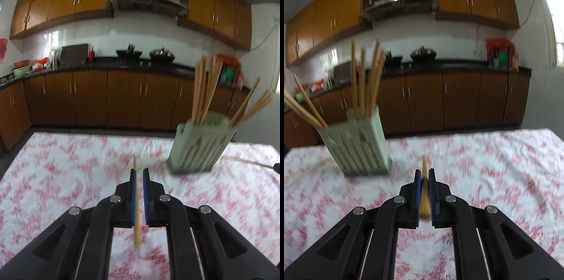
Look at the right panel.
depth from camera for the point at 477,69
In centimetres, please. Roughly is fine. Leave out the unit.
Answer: 113
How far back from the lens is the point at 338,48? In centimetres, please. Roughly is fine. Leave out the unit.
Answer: 133
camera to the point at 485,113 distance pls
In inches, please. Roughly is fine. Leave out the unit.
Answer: 55
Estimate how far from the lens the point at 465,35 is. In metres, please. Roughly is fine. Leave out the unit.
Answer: 1.33
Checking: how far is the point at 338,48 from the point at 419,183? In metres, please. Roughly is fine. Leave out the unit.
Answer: 2.27
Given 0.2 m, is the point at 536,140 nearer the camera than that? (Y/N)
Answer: N
